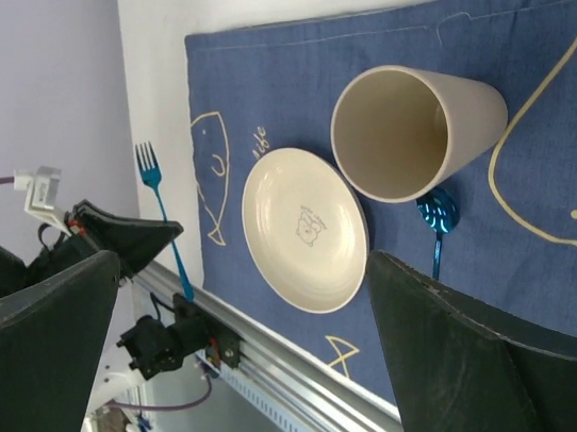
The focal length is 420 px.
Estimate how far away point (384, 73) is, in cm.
26.4
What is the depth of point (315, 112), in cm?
46.0
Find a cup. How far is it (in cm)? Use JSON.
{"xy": [407, 125], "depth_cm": 33.3}
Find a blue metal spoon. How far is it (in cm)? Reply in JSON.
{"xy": [438, 209], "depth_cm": 36.2}
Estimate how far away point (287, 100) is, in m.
0.49
